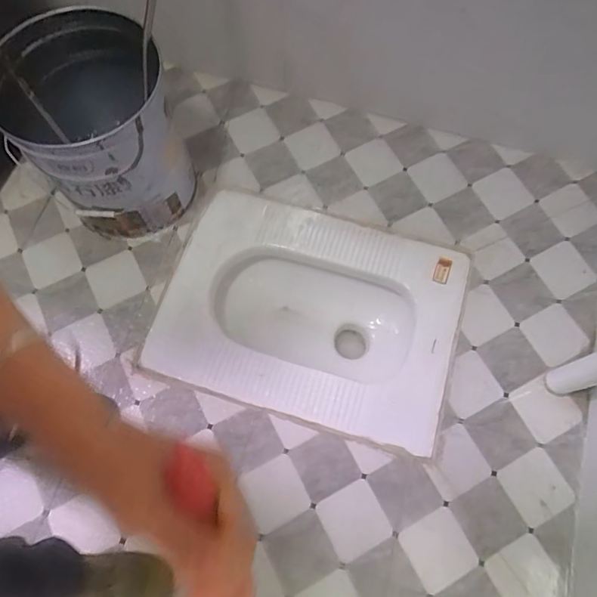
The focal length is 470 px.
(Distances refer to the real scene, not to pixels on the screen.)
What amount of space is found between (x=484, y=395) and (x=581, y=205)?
0.443 m

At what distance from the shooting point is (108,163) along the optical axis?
75.9 centimetres

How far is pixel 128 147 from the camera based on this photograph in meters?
0.745

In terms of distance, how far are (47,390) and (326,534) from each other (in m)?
0.680

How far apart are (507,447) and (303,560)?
414mm

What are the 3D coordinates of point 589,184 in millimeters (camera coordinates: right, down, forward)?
(621, -242, 1005)

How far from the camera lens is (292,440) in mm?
869

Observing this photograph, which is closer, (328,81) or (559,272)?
(328,81)

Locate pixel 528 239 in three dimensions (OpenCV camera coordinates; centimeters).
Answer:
(46.6, -12.0, 95.5)

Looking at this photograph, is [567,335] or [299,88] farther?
[299,88]

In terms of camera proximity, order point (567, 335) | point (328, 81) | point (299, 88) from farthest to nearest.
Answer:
point (299, 88)
point (567, 335)
point (328, 81)

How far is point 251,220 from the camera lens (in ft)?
3.261

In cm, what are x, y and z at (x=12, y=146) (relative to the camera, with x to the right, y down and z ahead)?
(-49.2, -26.1, 81.2)

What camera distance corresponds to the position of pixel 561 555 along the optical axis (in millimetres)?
804

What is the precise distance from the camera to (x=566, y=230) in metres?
0.967

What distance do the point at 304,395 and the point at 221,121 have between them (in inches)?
23.76

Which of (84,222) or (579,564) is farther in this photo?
(84,222)

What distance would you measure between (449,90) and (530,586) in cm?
85.0

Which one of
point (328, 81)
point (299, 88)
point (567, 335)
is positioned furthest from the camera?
point (299, 88)

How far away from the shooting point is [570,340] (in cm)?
90.5

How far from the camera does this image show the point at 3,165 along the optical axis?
37.01 inches

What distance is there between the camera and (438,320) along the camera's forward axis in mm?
930

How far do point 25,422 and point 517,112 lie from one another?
0.925m
